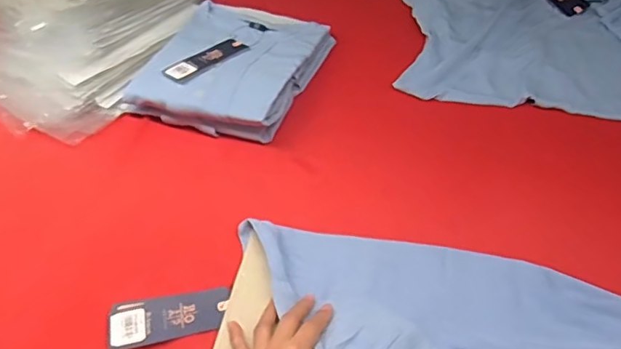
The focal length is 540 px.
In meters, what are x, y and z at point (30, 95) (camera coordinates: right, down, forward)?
(-0.397, -0.114, 0.802)

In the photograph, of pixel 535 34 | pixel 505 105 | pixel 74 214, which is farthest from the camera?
pixel 535 34

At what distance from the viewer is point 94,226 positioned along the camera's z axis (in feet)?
2.160

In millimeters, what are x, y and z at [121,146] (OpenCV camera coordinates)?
(-244, -38, 728)

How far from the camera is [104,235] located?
65.0cm

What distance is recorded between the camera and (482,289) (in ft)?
1.802

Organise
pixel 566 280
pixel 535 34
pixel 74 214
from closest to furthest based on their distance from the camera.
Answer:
pixel 566 280 < pixel 74 214 < pixel 535 34

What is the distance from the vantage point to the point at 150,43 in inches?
32.63

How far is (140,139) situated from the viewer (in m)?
0.733

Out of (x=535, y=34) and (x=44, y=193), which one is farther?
(x=535, y=34)

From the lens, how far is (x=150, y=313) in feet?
1.895

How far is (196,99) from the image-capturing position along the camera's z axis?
2.334 ft

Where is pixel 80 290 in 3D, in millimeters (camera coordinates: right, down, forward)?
(-243, 122, 604)

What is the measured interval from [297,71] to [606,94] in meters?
0.426

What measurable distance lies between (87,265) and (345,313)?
0.293 meters

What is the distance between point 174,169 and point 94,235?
12.1 centimetres

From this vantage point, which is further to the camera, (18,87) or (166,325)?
(18,87)

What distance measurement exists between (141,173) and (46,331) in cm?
21.1

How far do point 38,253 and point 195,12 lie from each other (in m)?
0.442

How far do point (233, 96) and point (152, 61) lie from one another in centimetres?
15.1

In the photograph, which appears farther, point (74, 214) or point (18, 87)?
point (18, 87)

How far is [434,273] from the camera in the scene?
562 millimetres

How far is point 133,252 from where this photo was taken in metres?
0.635
